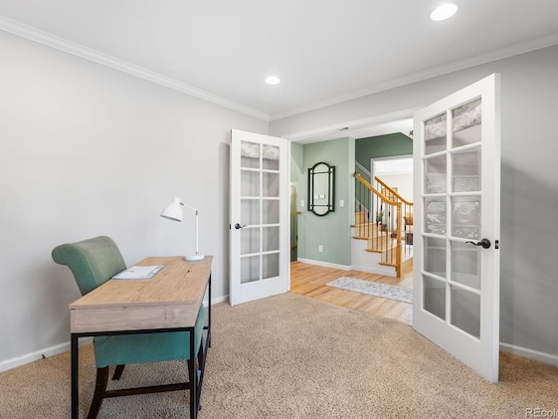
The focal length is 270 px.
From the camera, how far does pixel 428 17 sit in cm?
186

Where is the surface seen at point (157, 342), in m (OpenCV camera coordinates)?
(-0.63, 0.70, 1.40)

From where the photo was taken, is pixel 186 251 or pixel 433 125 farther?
pixel 186 251

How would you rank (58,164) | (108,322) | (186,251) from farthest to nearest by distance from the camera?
(186,251) → (58,164) → (108,322)

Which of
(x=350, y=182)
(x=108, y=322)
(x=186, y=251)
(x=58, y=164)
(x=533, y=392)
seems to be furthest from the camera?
(x=350, y=182)

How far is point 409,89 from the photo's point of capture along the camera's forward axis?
2720 mm

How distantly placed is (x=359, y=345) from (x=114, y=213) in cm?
238

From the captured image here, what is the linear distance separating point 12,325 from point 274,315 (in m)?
2.10

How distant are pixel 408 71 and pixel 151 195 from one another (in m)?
2.71

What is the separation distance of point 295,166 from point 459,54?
3.53 meters

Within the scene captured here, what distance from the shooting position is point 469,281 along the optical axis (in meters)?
2.06

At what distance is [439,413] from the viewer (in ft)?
5.01

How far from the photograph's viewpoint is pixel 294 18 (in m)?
1.85

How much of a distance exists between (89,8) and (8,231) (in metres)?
1.61

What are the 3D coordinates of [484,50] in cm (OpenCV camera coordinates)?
(166, -128, 224)

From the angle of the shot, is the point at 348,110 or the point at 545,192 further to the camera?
the point at 348,110

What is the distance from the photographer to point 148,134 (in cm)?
259

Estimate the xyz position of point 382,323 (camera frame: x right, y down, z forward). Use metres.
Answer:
(1.01, 1.12, 2.70)

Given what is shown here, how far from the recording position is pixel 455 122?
2.15m

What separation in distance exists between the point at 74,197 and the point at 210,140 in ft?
4.87

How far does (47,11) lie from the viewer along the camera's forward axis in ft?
5.76

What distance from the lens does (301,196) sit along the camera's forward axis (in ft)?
18.6

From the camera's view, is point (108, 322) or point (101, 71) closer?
point (108, 322)
